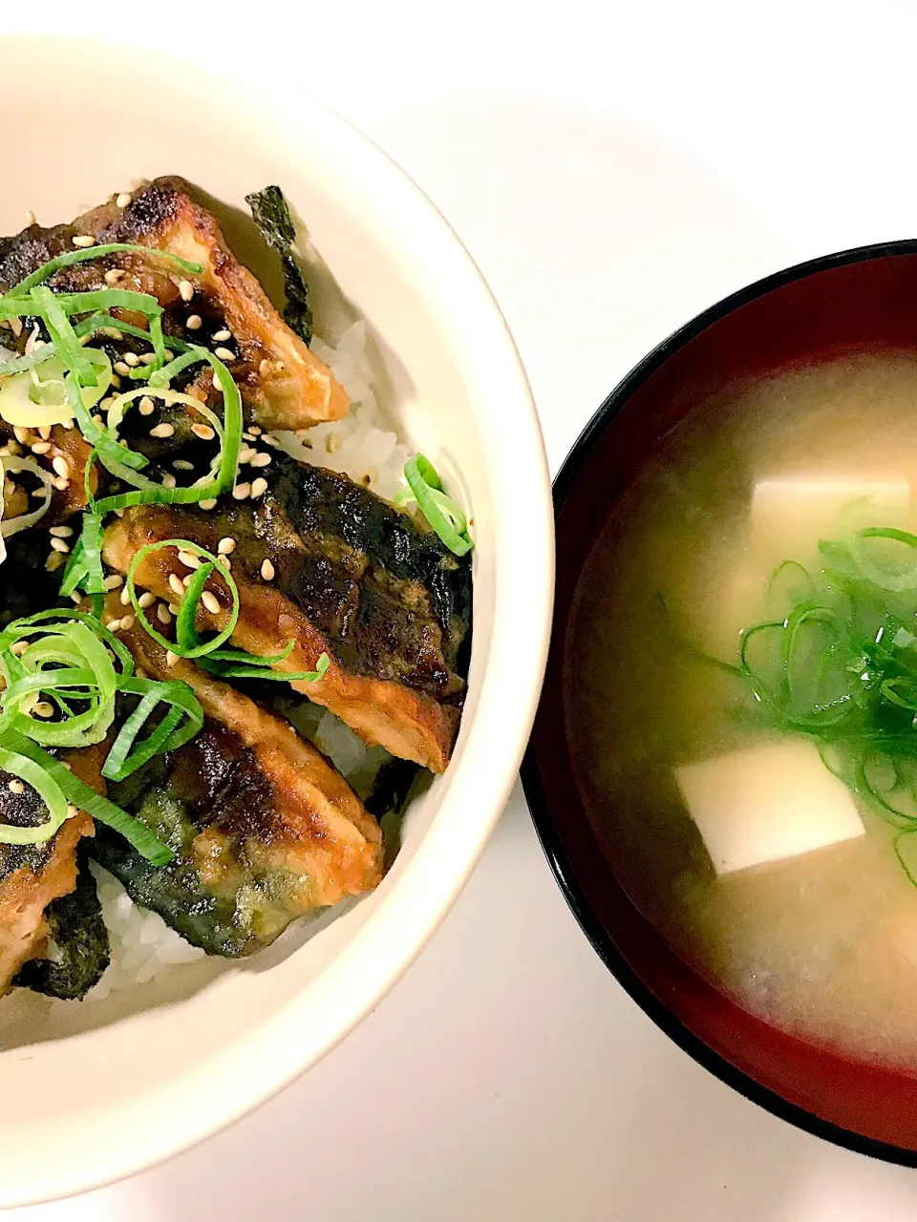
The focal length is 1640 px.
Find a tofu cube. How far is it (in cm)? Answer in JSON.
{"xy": [768, 806], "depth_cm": 26.2}
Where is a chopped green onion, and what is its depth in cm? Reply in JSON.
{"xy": [223, 453], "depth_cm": 21.5}
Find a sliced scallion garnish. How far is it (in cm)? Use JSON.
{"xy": [188, 600], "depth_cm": 20.7}
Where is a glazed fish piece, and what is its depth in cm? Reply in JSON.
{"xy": [331, 598], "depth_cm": 21.9}
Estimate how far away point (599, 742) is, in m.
0.259
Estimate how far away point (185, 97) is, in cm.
21.3
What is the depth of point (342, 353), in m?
0.235
